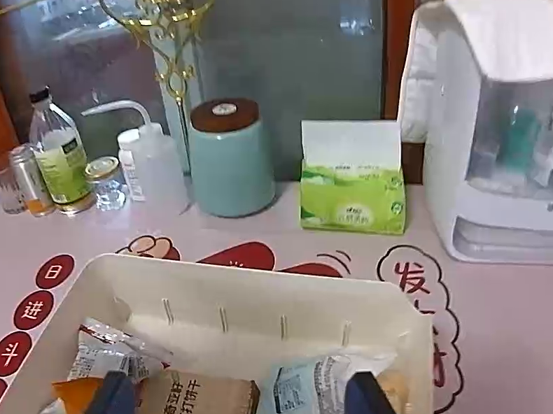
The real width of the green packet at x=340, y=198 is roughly 3.0 inches.
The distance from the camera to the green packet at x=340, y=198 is 19.3 inches.
